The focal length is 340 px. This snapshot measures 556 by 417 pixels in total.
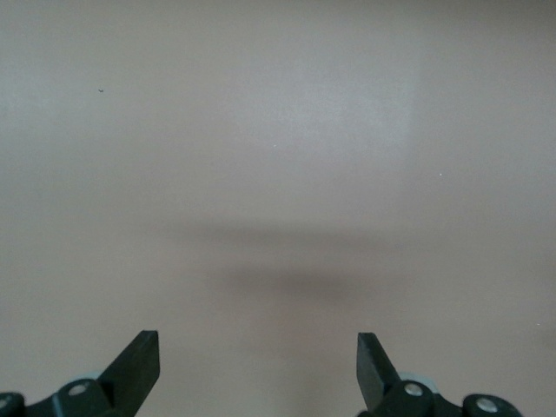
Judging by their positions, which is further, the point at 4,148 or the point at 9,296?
the point at 9,296

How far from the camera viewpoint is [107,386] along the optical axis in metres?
0.12

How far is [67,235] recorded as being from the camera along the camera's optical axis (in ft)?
2.03

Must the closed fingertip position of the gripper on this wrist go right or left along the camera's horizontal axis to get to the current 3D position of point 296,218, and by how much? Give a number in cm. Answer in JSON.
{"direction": "right", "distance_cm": 3.8}

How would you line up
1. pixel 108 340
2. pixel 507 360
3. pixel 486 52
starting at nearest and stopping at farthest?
pixel 486 52, pixel 507 360, pixel 108 340

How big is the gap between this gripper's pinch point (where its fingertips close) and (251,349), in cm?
50.1

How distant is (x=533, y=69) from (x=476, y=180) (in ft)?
0.60

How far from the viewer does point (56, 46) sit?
566 millimetres

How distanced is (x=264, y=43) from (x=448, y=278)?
495 mm

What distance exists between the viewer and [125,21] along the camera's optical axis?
549mm

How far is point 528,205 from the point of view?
1.772ft

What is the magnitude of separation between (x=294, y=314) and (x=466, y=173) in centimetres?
37.6

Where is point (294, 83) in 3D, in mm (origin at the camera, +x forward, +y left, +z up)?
(541, -23, 207)

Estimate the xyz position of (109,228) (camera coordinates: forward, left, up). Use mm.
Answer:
(611, 311, -30)

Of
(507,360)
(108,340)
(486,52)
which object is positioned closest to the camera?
(486,52)

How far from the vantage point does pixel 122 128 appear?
1.897 ft

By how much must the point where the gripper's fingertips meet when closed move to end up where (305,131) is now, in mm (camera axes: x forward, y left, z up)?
(388, -51, 194)

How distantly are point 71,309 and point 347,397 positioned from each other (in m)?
0.55

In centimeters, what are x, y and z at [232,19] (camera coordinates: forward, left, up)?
(53.4, 7.7, 30.8)

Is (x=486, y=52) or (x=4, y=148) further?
(x=4, y=148)

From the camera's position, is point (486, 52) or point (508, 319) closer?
point (486, 52)

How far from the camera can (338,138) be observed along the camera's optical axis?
1.803ft

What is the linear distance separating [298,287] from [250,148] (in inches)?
10.11

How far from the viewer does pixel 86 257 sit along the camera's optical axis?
0.62 meters

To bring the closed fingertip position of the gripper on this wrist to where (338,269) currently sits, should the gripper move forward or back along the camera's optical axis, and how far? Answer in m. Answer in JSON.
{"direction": "forward", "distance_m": 0.420}

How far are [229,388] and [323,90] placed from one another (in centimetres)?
56.8

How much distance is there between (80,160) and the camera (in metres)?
0.59
